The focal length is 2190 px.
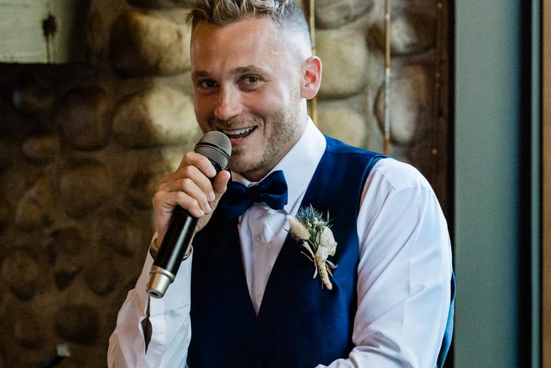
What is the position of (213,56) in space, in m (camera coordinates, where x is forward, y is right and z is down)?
(4.38, -0.12, -0.25)

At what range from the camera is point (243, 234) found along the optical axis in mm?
4491

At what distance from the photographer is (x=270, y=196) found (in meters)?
4.41

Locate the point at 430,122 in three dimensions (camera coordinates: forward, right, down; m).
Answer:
(6.19, 0.44, -0.17)

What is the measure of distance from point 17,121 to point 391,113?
1.50 meters

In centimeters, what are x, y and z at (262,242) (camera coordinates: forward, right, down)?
(443, -3, 12)

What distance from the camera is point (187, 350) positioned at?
445 cm

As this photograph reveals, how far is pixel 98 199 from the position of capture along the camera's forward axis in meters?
6.72

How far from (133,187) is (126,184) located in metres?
0.09

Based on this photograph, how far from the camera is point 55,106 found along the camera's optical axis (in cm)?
693

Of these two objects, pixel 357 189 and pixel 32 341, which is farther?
pixel 32 341

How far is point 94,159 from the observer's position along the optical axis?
672 cm

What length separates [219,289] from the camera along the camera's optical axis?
438 cm

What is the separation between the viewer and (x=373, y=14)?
6.19 m

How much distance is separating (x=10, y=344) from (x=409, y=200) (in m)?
3.10

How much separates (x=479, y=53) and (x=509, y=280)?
62 centimetres

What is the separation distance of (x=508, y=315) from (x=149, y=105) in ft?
3.98

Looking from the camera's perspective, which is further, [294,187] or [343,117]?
[343,117]

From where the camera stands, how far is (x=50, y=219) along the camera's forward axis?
696 cm

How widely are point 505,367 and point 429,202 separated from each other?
1.73m

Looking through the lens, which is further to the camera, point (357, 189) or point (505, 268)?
point (505, 268)
